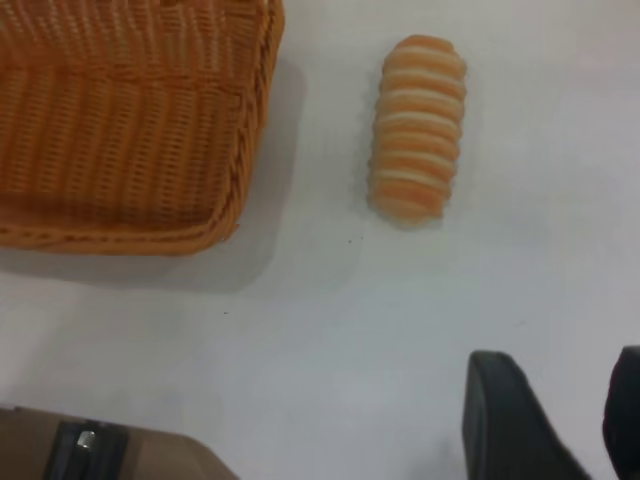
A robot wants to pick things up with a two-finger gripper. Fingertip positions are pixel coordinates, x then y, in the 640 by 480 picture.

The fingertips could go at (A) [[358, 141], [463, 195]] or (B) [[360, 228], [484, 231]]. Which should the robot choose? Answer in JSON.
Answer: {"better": "A", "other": "slips"}

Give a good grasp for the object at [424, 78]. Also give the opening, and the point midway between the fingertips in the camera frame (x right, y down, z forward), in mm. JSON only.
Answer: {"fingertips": [[358, 128], [474, 140]], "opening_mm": 86, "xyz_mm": [75, -82, 455]}

